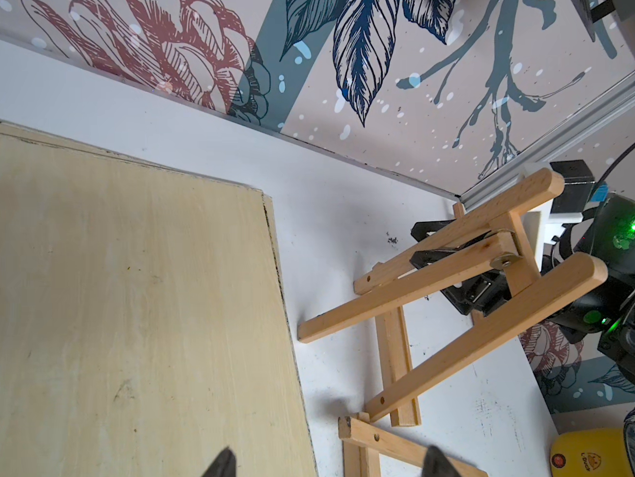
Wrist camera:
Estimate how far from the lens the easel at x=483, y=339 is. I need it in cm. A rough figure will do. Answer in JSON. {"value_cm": 25}
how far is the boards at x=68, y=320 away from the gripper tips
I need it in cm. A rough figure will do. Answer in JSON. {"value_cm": 23}
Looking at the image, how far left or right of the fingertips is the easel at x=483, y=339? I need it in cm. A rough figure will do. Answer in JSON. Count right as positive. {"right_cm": 12}
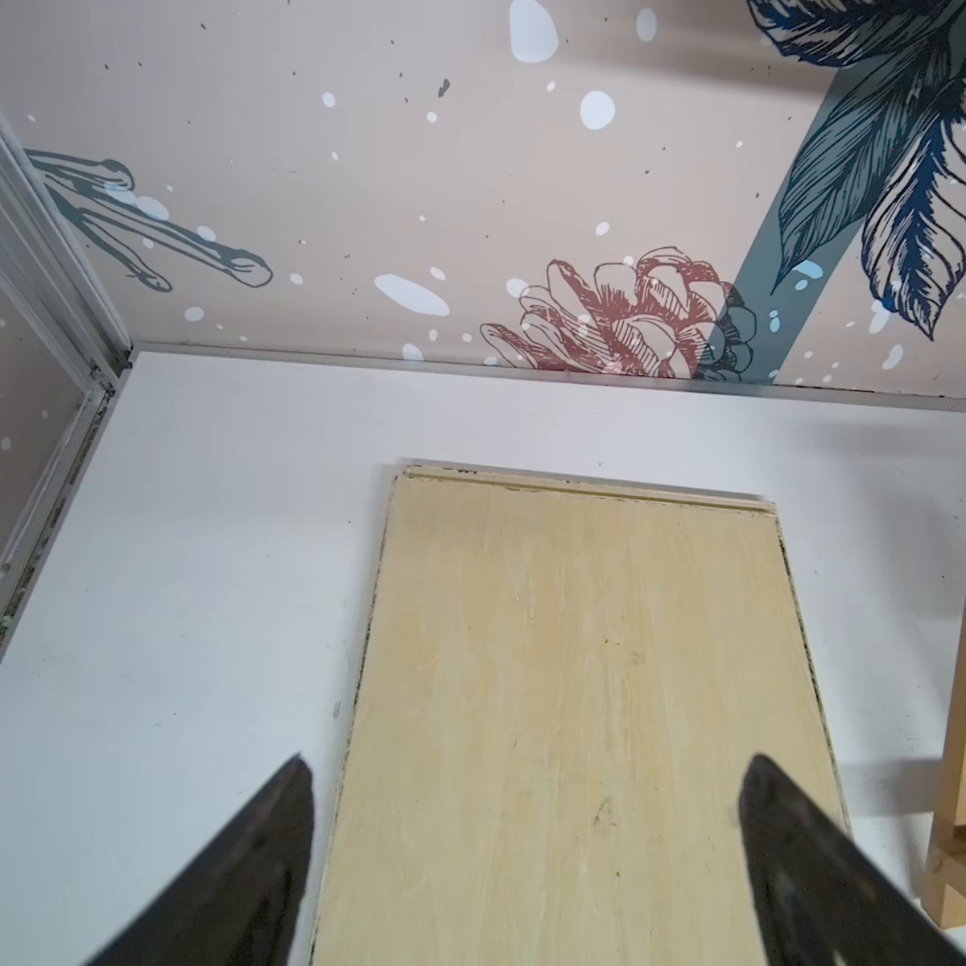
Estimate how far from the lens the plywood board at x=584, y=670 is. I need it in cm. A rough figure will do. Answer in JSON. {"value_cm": 35}
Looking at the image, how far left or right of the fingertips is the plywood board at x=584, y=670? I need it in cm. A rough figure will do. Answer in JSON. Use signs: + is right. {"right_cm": 4}
